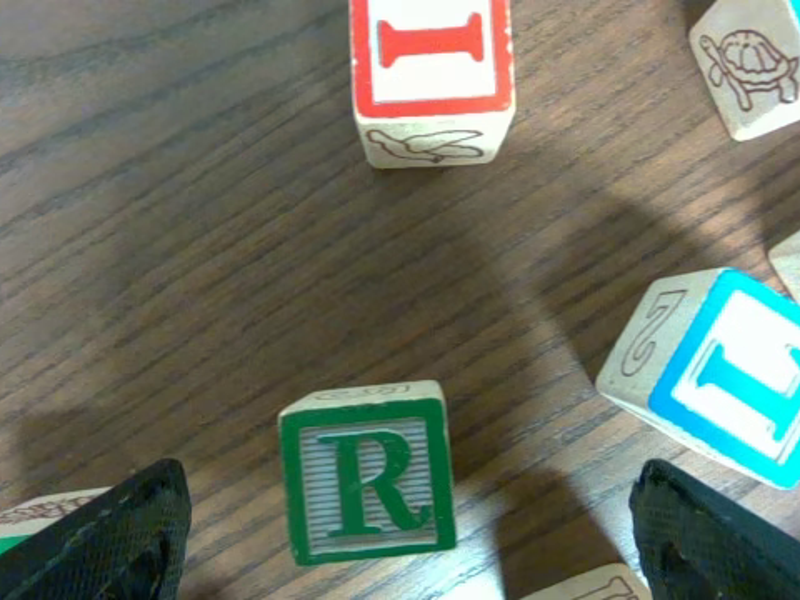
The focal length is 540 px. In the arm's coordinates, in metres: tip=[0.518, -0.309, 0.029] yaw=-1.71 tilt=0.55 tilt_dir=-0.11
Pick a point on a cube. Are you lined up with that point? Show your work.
Cube: pixel (732, 369)
Spot straight below the gripper: (400, 492)
Error right in the picture ≈ 0.058 m
Error up in the picture ≈ 0.022 m
Picture right, in the arm's axes = (cos(yaw), sin(yaw)) = (cos(-1.71), sin(-1.71)) = (-0.139, -0.990)
Picture up, in the arm's axes = (-sin(yaw), cos(yaw)) = (0.990, -0.139)
Move = error right * picture right + error up * picture up = 0.058 * (-0.139, -0.990) + 0.022 * (0.990, -0.139) = (0.014, -0.060) m
Target = tip + move = (0.518, -0.309) + (0.014, -0.060) = (0.532, -0.369) m
Length of the move = sqrt(0.014^2 + (-0.060)^2) = 0.062 m
Lined up (within 0.02 m)? 0.062 >= 0.02, so no
